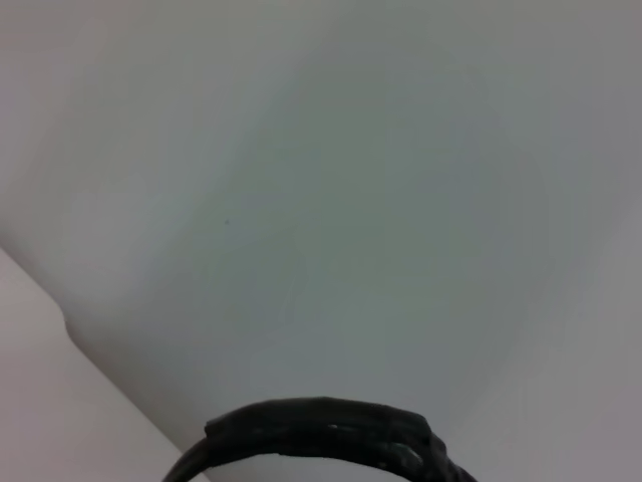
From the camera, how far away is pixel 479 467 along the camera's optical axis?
0.43 metres

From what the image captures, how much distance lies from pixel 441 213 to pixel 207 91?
23.8cm

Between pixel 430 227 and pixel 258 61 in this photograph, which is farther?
pixel 258 61

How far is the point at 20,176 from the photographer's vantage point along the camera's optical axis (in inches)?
23.88

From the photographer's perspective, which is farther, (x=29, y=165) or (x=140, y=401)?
(x=29, y=165)

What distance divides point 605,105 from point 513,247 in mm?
114

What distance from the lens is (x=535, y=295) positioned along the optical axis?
42.1 centimetres

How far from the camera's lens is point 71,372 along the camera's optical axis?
19.10 inches

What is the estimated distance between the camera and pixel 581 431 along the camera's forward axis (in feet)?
1.32

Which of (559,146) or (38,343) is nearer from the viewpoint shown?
(559,146)

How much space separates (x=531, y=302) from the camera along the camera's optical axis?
0.42m

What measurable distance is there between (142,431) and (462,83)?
1.180 ft

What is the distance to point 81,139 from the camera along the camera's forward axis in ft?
1.92

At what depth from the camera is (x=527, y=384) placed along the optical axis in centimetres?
41.8

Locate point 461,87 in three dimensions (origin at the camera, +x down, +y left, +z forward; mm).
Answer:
(-116, -100, 456)

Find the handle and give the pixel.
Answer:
(321, 433)

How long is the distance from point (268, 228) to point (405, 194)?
0.12 m

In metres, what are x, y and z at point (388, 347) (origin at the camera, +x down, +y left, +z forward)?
(0.079, -0.046, 0.456)
